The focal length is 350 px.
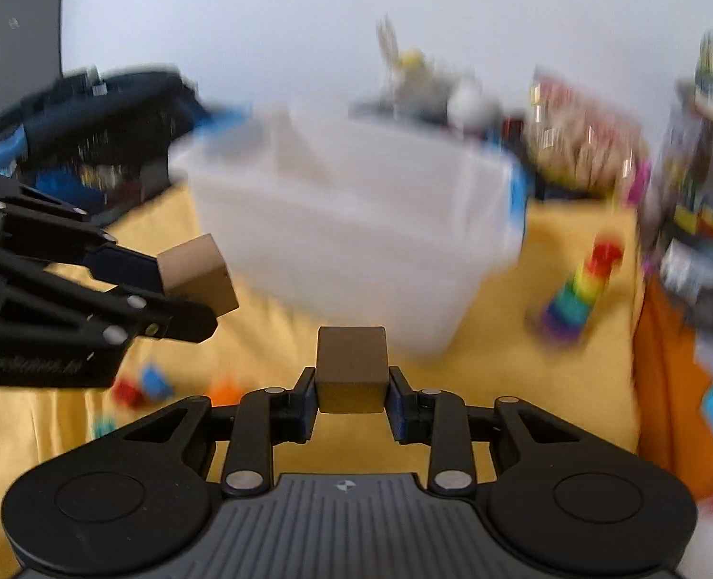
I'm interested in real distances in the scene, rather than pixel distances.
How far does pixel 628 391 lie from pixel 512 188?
0.230 m

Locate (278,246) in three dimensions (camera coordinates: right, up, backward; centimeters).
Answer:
(-5.8, 3.2, -25.9)

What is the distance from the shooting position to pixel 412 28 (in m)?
0.568

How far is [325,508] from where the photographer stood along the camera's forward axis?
0.048m

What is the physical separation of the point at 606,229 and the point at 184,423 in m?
0.458

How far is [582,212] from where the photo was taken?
0.383 metres

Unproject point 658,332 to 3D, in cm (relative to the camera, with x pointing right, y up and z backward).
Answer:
(33.6, -4.6, -28.7)

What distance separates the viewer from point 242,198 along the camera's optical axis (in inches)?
9.32

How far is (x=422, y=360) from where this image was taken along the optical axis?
28.3cm

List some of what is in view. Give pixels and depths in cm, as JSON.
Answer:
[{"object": "rainbow stacking toy", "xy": [580, 292], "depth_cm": 28.2}, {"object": "bin", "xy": [356, 230], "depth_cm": 21.7}]

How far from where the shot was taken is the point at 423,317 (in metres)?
0.250

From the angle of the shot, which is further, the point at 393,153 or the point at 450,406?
the point at 393,153

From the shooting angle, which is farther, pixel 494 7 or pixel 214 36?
pixel 214 36

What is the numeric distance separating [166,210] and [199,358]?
23.9 centimetres

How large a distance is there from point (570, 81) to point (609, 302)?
1.425ft

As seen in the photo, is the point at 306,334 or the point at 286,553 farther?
the point at 306,334

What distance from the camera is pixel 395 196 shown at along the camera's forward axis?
0.357 metres

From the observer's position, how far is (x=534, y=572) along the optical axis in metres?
0.032
